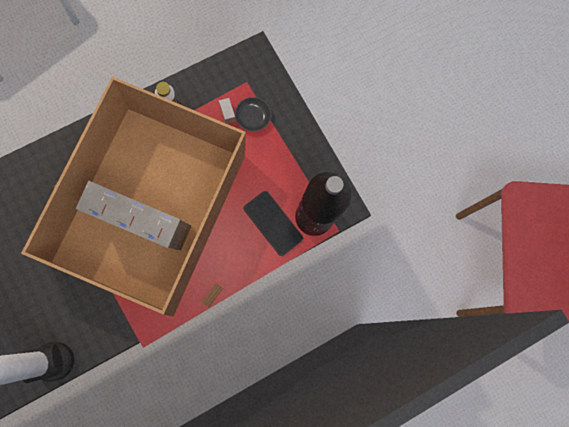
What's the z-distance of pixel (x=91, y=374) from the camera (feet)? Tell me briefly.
7.1 ft, roughly.
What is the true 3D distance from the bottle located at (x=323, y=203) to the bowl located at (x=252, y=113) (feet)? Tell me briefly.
About 1.3 ft, straight-line.
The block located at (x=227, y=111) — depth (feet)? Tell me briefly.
Roughly 4.5 ft from the viewpoint.
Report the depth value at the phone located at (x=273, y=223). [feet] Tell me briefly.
4.4 ft, roughly.
